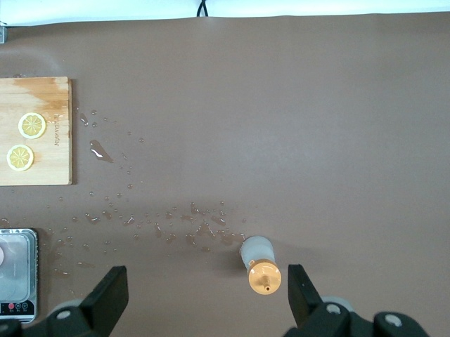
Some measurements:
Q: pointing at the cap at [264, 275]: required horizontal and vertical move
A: 2.9 inches to the right / 5.6 inches down
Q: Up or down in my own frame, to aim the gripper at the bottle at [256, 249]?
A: Down
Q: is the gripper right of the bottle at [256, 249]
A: No
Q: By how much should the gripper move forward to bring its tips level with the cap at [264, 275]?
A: 10.2 inches
